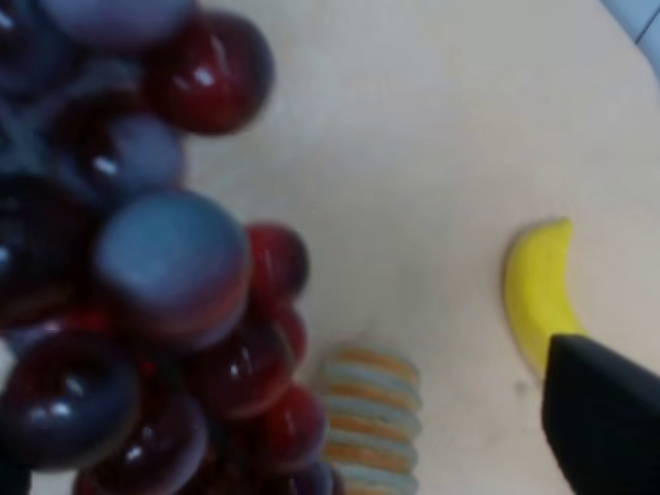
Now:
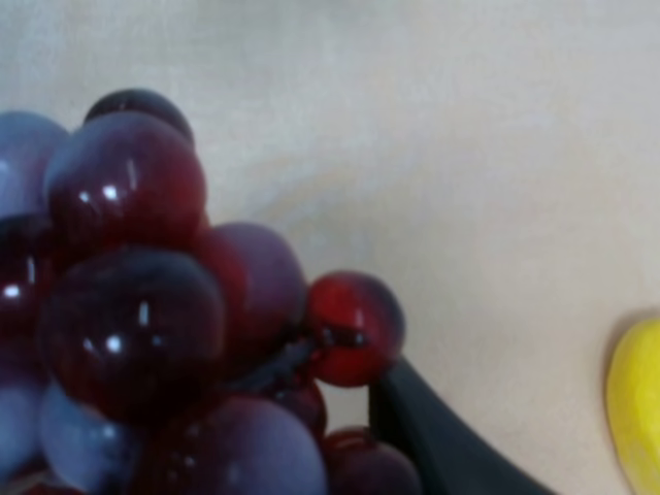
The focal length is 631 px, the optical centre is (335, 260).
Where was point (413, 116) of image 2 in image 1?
[321, 89]
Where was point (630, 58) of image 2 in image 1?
[504, 16]
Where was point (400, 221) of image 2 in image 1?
[319, 178]
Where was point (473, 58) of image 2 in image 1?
[368, 33]
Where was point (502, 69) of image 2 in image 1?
[394, 40]
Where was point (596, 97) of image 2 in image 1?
[477, 53]
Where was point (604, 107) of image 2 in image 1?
[485, 61]
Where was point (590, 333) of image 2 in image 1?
[487, 250]
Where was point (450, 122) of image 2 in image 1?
[353, 90]
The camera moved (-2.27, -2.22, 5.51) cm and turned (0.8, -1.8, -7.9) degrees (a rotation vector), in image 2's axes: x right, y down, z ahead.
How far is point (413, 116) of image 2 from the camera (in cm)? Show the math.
In image 1: (321, 89)
Lens distortion: small
Without the rotation = (321, 89) rotated by (-0.8, 1.8, 7.9) degrees = (364, 99)
Parallax in x = 364 - 413 = -49 px
Pixels from centre = 364 - 335 = 29 px
Depth = (focal length * move right - pixels from centre * move ahead) / parallax = (631 * (-2.27) - 29 * 5.51) / (-49) = (-1432.37 - 159.79) / (-49) = -1592.16 / (-49) = 32.5 cm
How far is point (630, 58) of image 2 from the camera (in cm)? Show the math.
In image 1: (504, 16)
Lens distortion: small
Without the rotation = (504, 16) rotated by (-0.8, 1.8, 7.9) degrees = (556, 51)
Parallax in x = 556 - 630 = -74 px
Pixels from centre = 556 - 335 = 221 px
Depth = (focal length * move right - pixels from centre * move ahead) / parallax = (631 * (-2.27) - 221 * 5.51) / (-74) = (-1432.37 - 1217.71) / (-74) = -2650.08 / (-74) = 35.8 cm
